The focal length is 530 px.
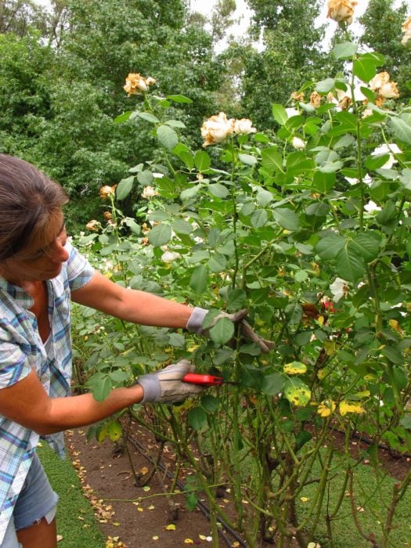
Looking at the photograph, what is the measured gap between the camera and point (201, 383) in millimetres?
1577

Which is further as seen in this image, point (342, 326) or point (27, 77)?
point (27, 77)

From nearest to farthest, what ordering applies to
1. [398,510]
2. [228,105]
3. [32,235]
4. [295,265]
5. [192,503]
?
[32,235]
[295,265]
[192,503]
[398,510]
[228,105]

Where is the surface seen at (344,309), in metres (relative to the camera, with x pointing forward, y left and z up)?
(1.64, -0.43, -0.11)

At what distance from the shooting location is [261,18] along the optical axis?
16.3 m

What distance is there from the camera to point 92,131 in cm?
1384

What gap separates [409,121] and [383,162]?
0.31ft

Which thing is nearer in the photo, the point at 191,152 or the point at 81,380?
the point at 191,152

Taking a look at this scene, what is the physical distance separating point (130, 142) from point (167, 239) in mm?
12320

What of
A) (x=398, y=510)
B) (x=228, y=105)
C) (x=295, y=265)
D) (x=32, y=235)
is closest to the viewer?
(x=32, y=235)

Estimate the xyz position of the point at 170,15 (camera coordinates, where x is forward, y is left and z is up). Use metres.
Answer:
(16.27, 1.07, 7.87)

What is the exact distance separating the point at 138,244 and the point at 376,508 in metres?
1.75

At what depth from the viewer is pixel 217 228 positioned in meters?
1.33

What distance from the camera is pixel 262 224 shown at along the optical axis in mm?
1200

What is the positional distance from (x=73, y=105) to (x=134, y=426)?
1123 centimetres

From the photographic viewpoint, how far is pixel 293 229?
1.18 meters

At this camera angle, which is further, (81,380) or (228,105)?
(228,105)

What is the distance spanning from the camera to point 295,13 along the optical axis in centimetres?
1539

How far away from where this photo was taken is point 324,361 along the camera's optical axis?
1723mm

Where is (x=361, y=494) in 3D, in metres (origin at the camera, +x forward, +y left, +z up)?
(2.35, -0.69, -0.97)

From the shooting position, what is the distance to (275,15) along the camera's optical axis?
52.5ft

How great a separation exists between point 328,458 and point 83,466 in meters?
2.34

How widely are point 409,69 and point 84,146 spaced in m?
8.54
